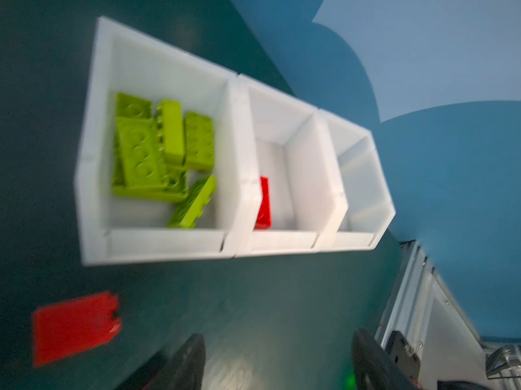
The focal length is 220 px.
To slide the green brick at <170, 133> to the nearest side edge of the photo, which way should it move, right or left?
left
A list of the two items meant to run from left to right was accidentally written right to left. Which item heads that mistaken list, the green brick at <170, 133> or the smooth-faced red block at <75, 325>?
the green brick
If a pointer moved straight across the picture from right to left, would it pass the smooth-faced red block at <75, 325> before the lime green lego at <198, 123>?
no
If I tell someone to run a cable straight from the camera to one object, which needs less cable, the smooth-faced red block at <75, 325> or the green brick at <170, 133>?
the smooth-faced red block
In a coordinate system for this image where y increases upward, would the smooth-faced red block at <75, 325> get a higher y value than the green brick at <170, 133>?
no
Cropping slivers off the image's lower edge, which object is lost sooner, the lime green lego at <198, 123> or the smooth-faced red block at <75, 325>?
the smooth-faced red block
